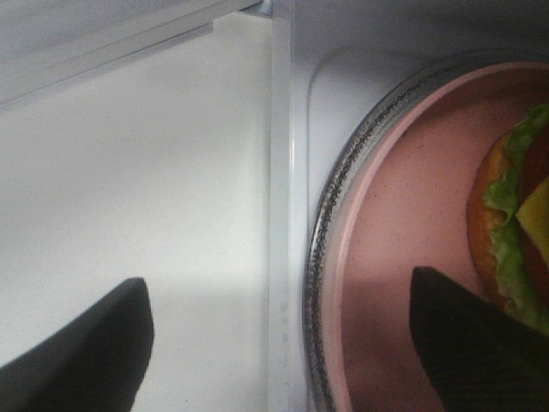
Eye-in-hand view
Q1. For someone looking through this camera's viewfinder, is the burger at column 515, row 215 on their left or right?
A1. right

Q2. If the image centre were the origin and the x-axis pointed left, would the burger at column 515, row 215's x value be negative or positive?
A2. negative

